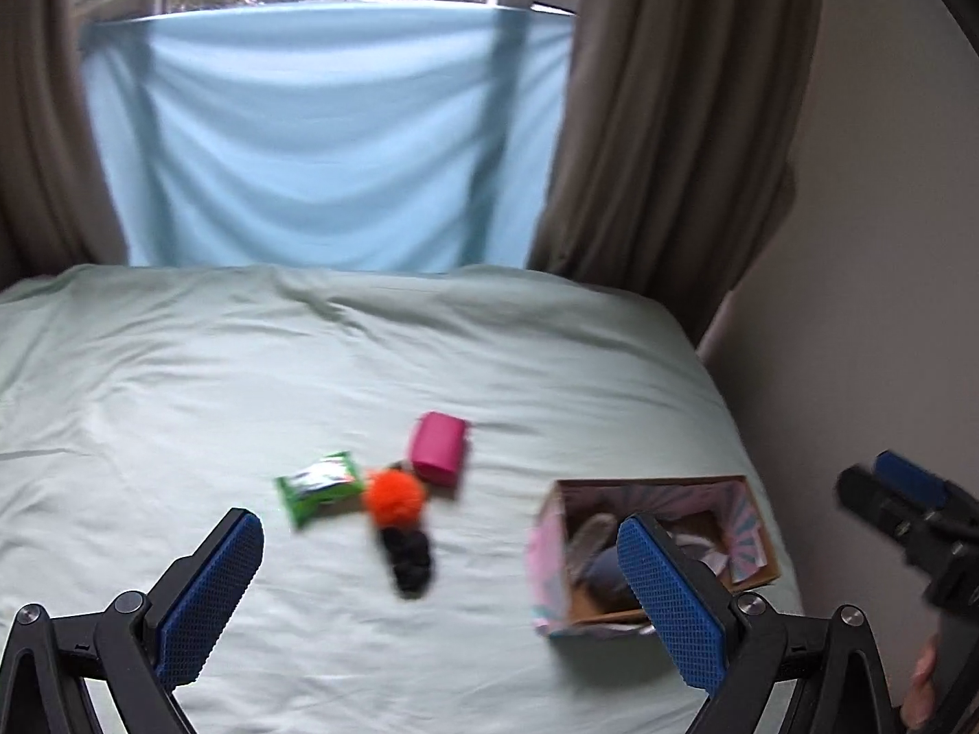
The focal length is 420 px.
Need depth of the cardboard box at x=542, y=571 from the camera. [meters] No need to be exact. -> The depth of the cardboard box at x=542, y=571 is 0.46 meters.
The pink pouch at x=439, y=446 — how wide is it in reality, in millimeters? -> The estimated width of the pink pouch at x=439, y=446 is 74 millimeters.
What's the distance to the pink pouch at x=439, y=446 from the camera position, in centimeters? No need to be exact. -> The distance from the camera to the pink pouch at x=439, y=446 is 57 centimeters.
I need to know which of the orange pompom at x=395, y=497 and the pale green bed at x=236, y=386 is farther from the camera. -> Depth comparison of the orange pompom at x=395, y=497 and the pale green bed at x=236, y=386: the farther is the pale green bed.
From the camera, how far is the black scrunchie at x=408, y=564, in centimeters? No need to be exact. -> From where the picture was taken, the black scrunchie at x=408, y=564 is about 48 centimeters away.
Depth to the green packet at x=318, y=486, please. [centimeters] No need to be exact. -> The green packet at x=318, y=486 sits 51 centimeters from the camera.
